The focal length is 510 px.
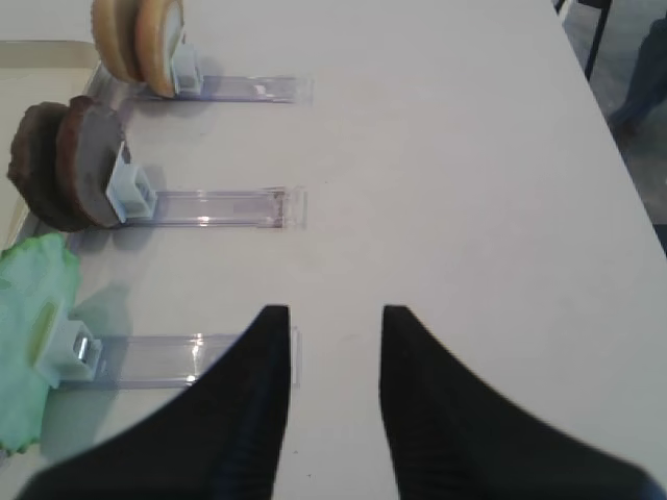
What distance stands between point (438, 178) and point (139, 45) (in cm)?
26.8

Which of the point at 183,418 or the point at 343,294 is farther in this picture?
the point at 343,294

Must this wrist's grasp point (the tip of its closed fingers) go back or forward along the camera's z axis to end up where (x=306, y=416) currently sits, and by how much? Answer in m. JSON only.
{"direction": "forward", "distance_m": 0.192}

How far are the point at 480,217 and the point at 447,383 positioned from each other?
34.0 cm

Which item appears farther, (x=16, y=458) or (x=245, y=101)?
(x=245, y=101)

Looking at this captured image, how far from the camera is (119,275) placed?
1.221ft

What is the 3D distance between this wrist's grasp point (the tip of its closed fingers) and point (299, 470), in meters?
0.20

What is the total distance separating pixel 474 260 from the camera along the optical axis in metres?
0.38

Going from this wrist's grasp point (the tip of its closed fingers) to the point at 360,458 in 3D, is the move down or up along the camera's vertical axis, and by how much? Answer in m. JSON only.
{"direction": "down", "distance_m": 0.098}

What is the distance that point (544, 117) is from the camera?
0.48m

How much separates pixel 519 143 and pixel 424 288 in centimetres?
18.0

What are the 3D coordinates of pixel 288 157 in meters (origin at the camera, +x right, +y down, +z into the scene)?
(-0.042, -0.067, 0.445)

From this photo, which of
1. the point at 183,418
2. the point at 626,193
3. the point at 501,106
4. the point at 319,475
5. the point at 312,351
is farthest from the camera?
the point at 501,106

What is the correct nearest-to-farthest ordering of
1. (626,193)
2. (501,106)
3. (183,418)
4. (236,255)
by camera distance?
(183,418), (236,255), (626,193), (501,106)

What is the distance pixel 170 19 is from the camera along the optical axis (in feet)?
1.41

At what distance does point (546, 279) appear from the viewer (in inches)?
14.63

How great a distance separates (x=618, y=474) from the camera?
0.06 metres

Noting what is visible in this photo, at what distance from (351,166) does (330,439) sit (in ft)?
0.74

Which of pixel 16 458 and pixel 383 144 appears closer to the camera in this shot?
pixel 16 458

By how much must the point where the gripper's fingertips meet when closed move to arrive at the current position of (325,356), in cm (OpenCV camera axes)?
(-0.7, 4.8, 21.5)

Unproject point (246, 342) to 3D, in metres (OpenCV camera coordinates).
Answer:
(-0.017, 0.021, 0.097)

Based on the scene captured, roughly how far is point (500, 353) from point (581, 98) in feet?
0.95

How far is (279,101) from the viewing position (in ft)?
1.60

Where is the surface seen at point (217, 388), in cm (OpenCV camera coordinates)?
(-1.9, 2.4, 8.1)

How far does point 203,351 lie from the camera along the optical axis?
336 mm

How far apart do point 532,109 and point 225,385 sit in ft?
1.55

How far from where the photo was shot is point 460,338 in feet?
1.13
